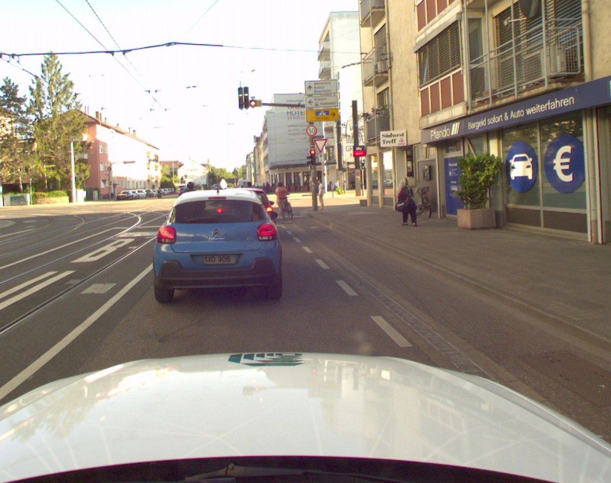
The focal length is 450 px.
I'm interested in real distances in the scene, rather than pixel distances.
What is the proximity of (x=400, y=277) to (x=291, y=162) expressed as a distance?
67.3m

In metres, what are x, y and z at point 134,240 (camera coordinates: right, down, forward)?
(-4.93, -0.02, 12.51)

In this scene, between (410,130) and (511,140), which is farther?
(410,130)

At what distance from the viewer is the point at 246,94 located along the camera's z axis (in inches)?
874

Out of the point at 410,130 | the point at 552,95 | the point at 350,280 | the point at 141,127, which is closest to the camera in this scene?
the point at 350,280

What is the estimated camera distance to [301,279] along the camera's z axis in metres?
7.41

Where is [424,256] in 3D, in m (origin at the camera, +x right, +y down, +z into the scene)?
(2.12, 0.23, 8.63)

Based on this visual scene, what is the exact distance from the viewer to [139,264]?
8774mm

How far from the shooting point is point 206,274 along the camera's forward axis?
559cm

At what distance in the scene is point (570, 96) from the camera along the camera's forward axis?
848 centimetres

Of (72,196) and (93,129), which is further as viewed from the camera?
(93,129)

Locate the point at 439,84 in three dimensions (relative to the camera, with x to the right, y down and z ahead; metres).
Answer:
(3.87, -4.53, 13.17)

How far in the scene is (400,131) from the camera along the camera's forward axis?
694 inches

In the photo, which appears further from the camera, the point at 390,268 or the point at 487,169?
the point at 487,169

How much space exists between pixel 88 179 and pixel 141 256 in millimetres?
64285

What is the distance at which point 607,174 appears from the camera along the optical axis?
28.4ft

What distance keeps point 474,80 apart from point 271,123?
208ft

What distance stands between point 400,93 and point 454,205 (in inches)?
227

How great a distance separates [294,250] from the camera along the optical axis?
1065 centimetres

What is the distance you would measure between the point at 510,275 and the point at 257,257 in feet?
12.1

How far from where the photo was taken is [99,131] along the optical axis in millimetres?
66452

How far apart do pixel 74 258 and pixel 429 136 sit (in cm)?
1092

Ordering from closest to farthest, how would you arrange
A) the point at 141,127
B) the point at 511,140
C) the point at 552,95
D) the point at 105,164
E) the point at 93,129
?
the point at 552,95
the point at 511,140
the point at 141,127
the point at 93,129
the point at 105,164
